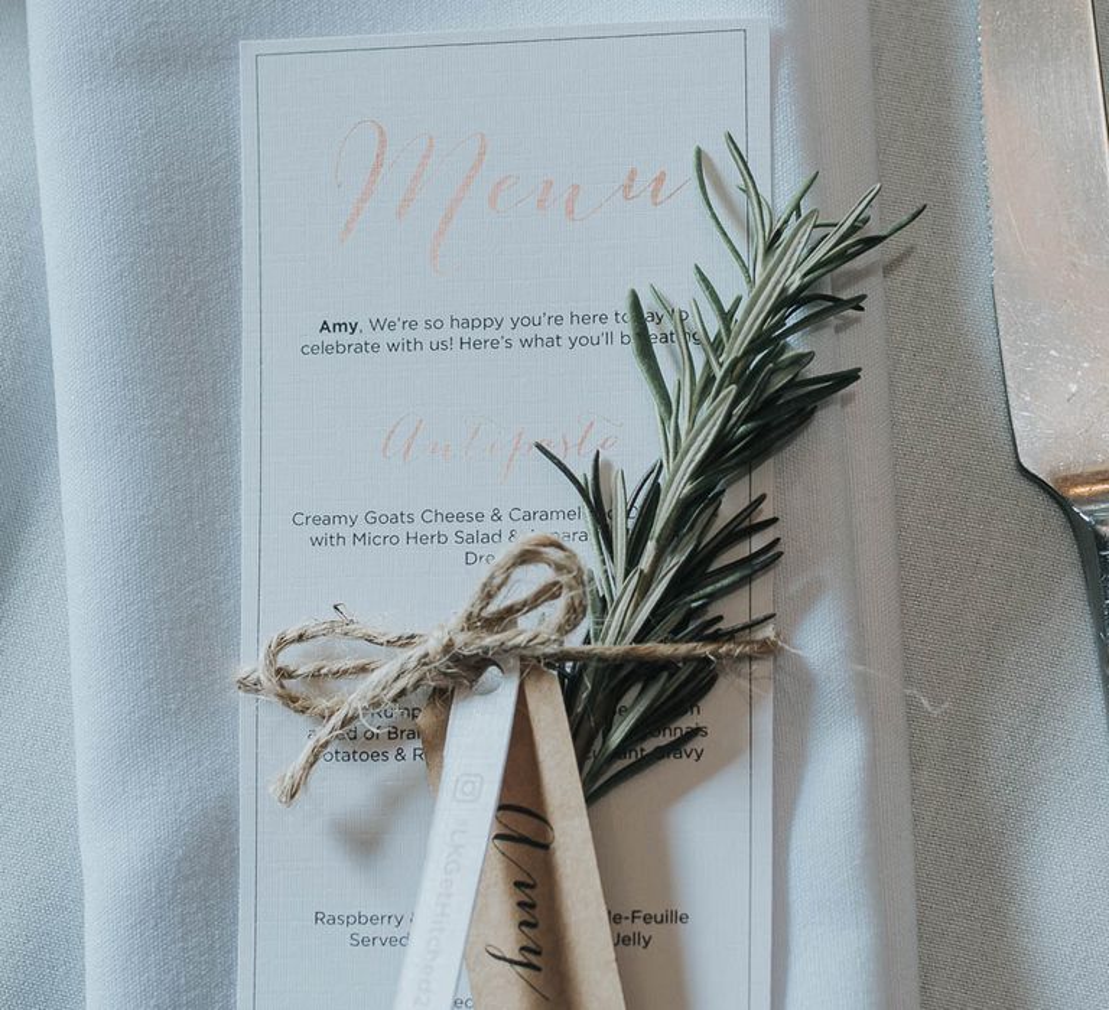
Input: Do you know how wide the rosemary sprig is? I need it in centimeters. Number only.
Output: 4.6
Input: What's the distance from my viewpoint to the twine bow? I need it in centimeters. Number only.
Output: 31.7
Input: I'd like to know the width of the menu card at [441, 469]. I need it in centimeters. Number only.
Output: 10.1
Input: Held next to each other, which is bigger, the twine bow or the rosemary sprig?
Output: rosemary sprig
Input: What distance is the kraft paper tag at [537, 870] from the camera at? I need it in centimeters. Number only.
Output: 31.8
Input: Estimate the camera's range to the menu card at [441, 469]. I need it in centimeters. Number only.
Output: 33.8
